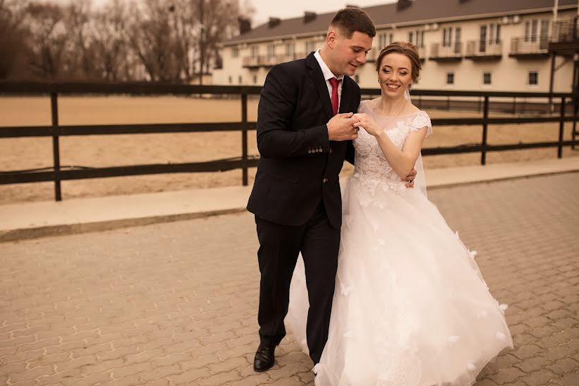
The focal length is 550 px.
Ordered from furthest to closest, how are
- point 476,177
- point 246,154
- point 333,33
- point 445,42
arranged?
1. point 445,42
2. point 476,177
3. point 246,154
4. point 333,33

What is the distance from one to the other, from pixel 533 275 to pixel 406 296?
2.56 metres

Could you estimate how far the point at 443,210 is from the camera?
7.54 m

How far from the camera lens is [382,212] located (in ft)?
10.0

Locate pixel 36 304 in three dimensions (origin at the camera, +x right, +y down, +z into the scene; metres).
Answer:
(-1.84, 0.81, 4.00)

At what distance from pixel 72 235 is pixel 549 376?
4.70 m

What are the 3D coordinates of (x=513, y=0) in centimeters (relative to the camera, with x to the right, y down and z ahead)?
(1683, -1448, 4169)

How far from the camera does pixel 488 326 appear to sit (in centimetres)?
301

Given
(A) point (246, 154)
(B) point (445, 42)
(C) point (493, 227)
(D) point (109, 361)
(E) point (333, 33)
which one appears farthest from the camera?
(B) point (445, 42)

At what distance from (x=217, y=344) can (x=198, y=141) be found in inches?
441

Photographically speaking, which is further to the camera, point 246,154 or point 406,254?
point 246,154

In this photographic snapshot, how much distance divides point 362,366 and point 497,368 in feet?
3.24

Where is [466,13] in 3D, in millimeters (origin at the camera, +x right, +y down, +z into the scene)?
(13889, -14087, 43543)

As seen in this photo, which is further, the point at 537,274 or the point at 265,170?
the point at 537,274

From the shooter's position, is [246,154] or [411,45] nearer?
[411,45]

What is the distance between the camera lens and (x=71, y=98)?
4968 centimetres

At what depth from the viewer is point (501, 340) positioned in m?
3.03

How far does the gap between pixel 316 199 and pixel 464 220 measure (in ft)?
15.2

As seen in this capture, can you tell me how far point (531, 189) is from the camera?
9.18m

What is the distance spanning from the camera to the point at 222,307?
4.07 metres

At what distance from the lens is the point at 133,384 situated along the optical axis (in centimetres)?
295

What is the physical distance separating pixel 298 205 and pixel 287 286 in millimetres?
553

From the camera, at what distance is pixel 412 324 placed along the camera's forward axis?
270cm
